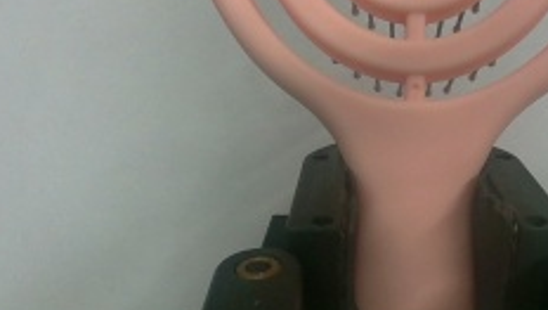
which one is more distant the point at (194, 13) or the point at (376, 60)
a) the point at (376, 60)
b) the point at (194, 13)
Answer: b
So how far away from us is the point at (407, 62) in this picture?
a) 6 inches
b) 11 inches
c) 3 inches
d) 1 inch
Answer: c
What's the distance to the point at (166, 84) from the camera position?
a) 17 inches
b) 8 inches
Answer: b
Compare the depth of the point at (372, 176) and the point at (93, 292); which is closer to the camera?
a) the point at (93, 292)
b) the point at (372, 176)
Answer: b
